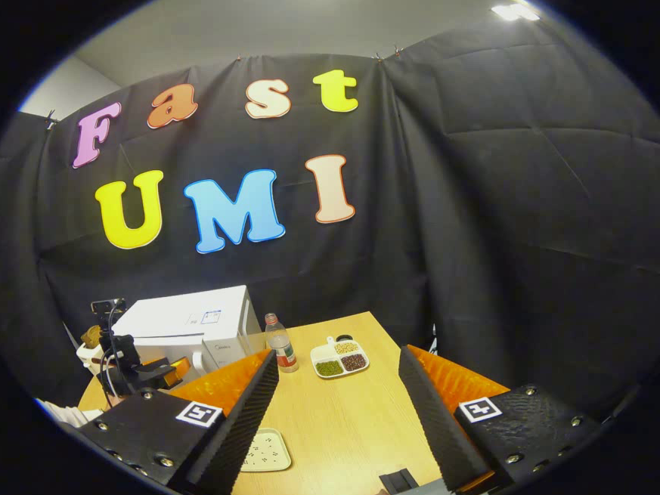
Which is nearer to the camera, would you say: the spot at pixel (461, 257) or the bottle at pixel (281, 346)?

bottle at pixel (281, 346)

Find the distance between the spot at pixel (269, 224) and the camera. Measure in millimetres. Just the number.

849

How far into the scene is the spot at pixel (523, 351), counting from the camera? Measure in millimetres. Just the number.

509

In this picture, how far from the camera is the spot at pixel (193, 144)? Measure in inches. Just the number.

28.0

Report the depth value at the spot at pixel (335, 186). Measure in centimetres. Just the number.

89.8

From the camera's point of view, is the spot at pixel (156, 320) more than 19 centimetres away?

yes

